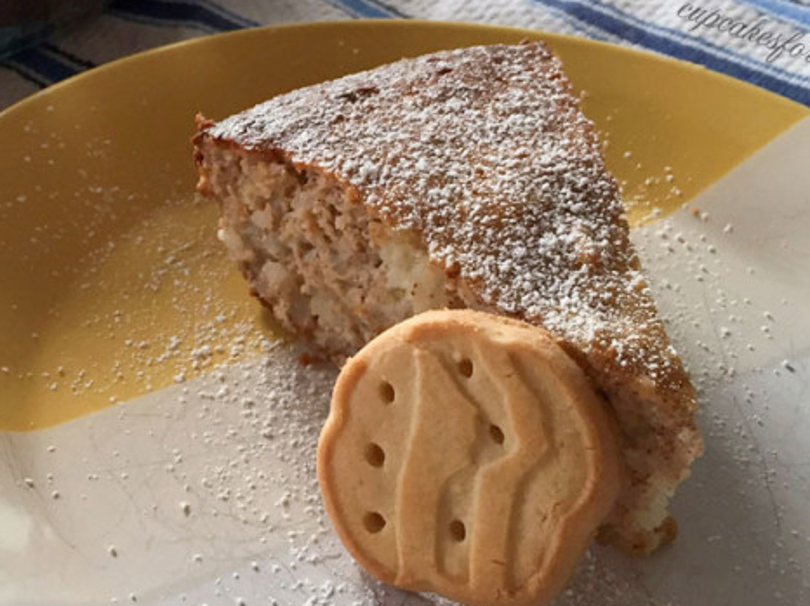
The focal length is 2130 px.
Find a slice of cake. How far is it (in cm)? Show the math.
Pixel: (458, 235)
Edge pixels: (266, 103), (694, 395)
Size in the image = √((694 − 266)² + (395 − 103)²) = 518 px
Actual size ≈ 9.0 cm
Distance from the camera = focal length × actual size / size in the image = 2130 × 9.0 / 518 = 37.0 cm
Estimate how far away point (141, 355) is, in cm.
37.4
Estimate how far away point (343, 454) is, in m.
0.336
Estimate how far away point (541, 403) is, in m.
0.326
